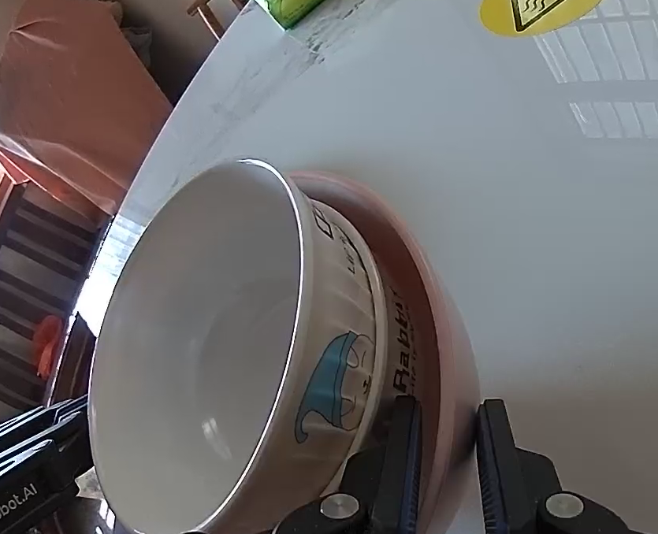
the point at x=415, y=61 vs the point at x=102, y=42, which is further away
the point at x=102, y=42

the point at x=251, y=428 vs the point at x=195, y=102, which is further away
the point at x=195, y=102

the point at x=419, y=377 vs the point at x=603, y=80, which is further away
the point at x=603, y=80

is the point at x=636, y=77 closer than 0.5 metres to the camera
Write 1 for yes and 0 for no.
1

